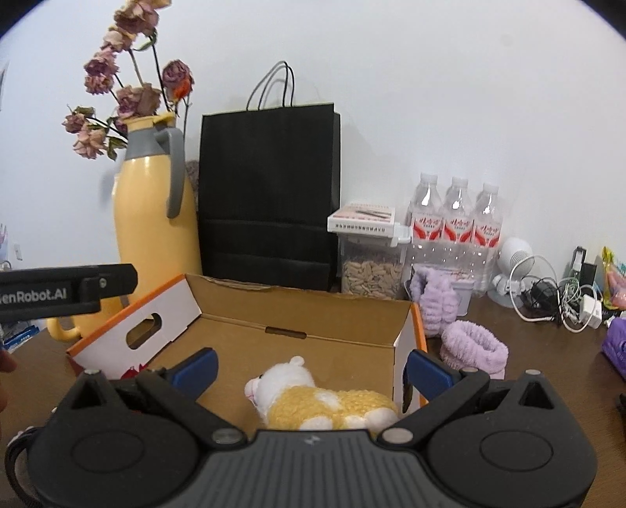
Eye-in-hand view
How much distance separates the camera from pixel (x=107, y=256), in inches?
Maybe 29.1 inches.
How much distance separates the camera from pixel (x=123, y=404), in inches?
Maybe 2.4 inches.
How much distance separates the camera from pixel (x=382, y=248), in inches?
Maybe 17.5 inches.
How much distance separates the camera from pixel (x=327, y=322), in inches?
Maybe 14.7 inches.
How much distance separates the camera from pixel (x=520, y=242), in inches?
Maybe 18.1 inches.
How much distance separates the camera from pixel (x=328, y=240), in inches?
Maybe 18.3 inches.
